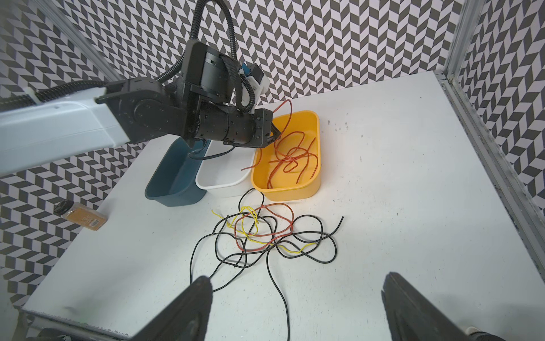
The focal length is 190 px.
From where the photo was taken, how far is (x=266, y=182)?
1.708ft

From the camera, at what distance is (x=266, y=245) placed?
1.377 feet

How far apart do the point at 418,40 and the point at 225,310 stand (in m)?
0.780

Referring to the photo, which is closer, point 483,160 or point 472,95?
point 483,160

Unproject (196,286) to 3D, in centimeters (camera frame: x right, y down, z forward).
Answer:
(-3.9, 4.4, 8.1)

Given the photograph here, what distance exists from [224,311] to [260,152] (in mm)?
348

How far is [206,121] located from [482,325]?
1.512ft

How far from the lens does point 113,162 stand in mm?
769

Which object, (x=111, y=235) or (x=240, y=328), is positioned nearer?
(x=240, y=328)

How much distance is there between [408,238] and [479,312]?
114 millimetres

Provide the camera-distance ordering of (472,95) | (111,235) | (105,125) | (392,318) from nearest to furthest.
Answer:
1. (392,318)
2. (105,125)
3. (472,95)
4. (111,235)

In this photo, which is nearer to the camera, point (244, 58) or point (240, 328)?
point (240, 328)

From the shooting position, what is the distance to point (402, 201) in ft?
1.239

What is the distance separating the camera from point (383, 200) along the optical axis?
0.392 m

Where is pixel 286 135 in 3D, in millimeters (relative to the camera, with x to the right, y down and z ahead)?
(2, -117, 596)

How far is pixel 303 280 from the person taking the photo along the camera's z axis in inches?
13.84

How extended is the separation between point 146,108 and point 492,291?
51.1 cm

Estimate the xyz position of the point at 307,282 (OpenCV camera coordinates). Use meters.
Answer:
(0.038, 0.183, 0.346)

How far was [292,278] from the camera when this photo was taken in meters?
0.359

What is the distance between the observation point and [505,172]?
0.367 m

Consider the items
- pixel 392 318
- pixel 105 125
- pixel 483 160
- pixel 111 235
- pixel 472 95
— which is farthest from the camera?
pixel 111 235

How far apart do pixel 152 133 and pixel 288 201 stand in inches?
12.08

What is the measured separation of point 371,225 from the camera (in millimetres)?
369
